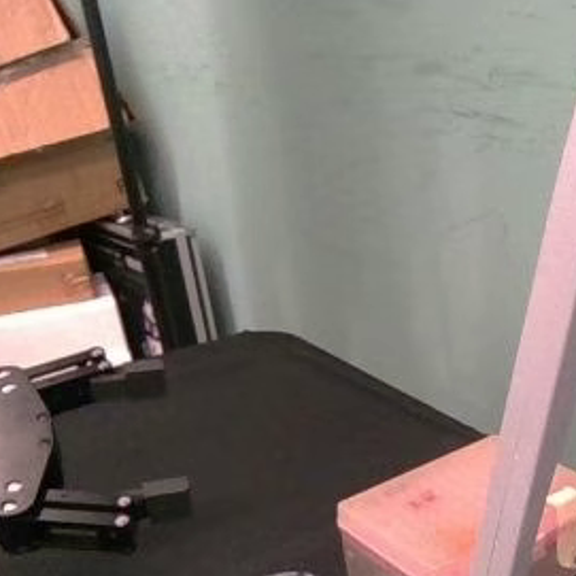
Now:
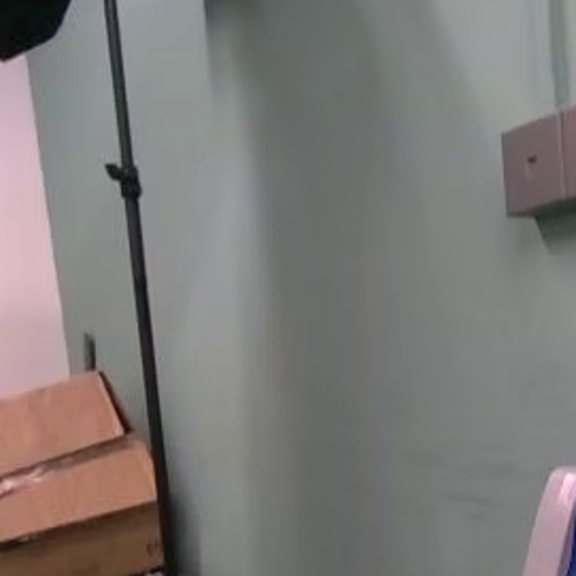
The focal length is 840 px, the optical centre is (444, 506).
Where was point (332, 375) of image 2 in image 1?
out of view
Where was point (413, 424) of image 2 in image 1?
[413, 15]
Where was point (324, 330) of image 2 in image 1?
out of view
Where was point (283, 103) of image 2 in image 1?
out of view
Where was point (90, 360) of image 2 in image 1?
out of view
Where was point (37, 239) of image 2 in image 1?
out of view
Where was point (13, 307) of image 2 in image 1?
out of view
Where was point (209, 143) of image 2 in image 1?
out of view
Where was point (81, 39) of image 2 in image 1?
out of view
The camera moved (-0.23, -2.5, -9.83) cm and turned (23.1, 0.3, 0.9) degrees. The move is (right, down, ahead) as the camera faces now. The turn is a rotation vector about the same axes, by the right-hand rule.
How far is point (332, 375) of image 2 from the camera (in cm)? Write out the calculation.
In image 1: out of view, so can't triangulate
Depth by eye ≈ 129.3 cm
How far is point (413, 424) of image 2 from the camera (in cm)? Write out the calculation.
In image 1: (413, 15)
Lens distortion: too large to triangulate
Depth by eye ≈ 114.8 cm
